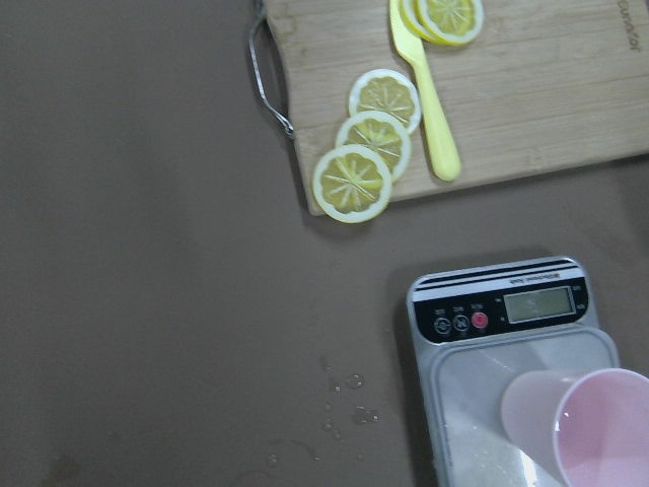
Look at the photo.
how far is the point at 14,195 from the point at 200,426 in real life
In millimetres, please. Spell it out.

two hundred eighteen millimetres

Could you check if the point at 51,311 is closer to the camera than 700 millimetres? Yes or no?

yes

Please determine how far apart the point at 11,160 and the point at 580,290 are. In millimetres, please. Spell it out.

four hundred forty-two millimetres

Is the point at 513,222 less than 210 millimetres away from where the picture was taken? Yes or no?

no

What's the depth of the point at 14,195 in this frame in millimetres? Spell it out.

three hundred forty-six millimetres

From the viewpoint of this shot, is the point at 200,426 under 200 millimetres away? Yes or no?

no

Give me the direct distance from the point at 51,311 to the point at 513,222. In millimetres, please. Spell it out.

three hundred sixty-three millimetres

